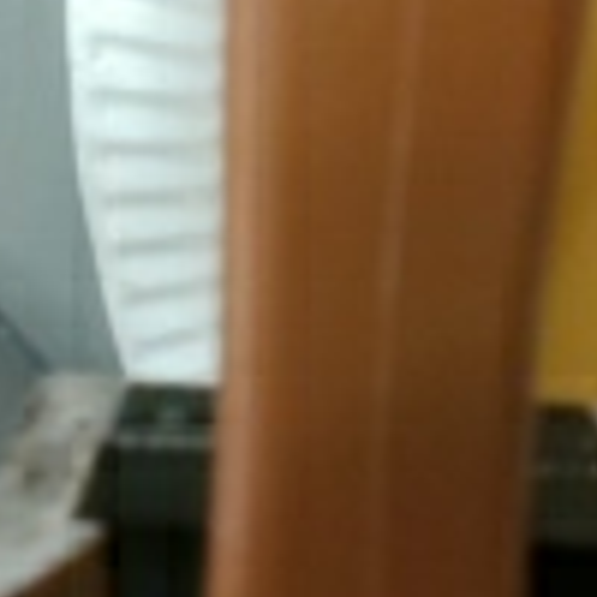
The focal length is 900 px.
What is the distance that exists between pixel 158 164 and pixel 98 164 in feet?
0.039

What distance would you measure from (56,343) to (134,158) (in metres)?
0.080

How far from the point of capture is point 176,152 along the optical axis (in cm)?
15.7

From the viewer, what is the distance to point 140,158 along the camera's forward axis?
159 mm

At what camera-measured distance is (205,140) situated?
155 mm

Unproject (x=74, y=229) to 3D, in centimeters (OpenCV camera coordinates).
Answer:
(-5.2, -1.6, 21.2)

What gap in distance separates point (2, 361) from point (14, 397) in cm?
1.0

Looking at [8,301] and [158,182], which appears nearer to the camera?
[158,182]

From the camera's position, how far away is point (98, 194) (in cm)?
16.4

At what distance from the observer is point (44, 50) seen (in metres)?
0.204

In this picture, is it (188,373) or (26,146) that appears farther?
(26,146)

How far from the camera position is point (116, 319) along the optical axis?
16.9cm

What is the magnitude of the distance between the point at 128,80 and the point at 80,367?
0.086 meters

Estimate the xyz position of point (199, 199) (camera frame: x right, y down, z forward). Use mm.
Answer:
(-17, -17, 158)

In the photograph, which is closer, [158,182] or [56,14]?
[158,182]

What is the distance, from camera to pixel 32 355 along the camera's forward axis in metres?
0.230

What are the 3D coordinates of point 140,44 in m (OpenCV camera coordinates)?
(-0.026, -0.042, 0.153)

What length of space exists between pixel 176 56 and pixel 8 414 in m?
0.124

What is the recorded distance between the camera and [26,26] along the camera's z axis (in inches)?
8.05

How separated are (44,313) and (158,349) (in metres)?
0.069

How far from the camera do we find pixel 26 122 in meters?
0.214
